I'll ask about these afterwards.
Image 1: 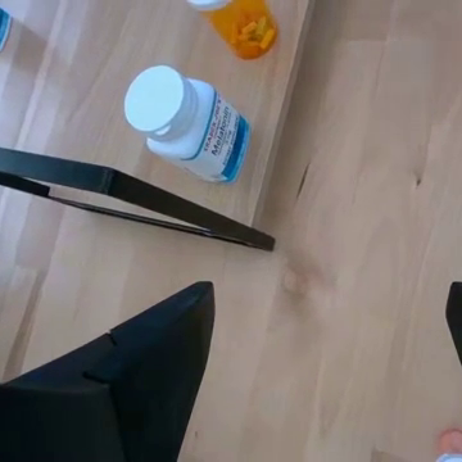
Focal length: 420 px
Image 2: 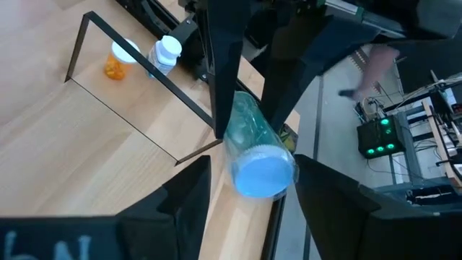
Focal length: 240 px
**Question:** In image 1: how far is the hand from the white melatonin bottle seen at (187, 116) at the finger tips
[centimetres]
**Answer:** 16.5 cm.

